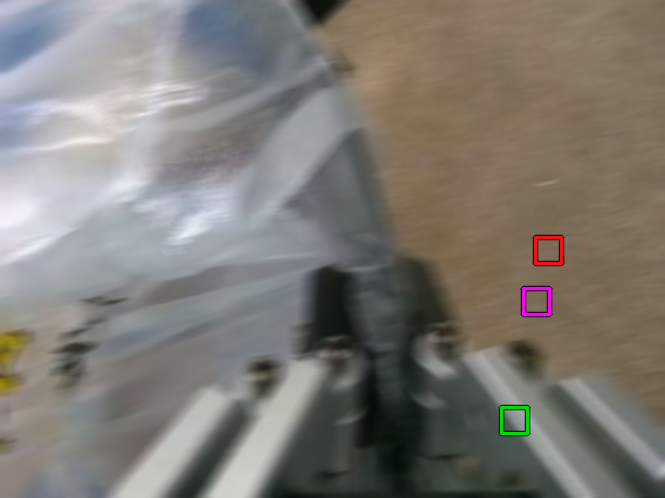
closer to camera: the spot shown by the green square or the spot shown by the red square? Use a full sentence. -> Checking the spot shown by the green square against the spot shown by the red square, the one with less depth is the spot shown by the green square.
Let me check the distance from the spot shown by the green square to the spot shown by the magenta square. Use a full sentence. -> The segment joining the spot shown by the green square and the spot shown by the magenta square has a length of 30 cm.
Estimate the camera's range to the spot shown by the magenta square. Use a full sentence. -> From the lens, the spot shown by the magenta square is about 33 cm away.
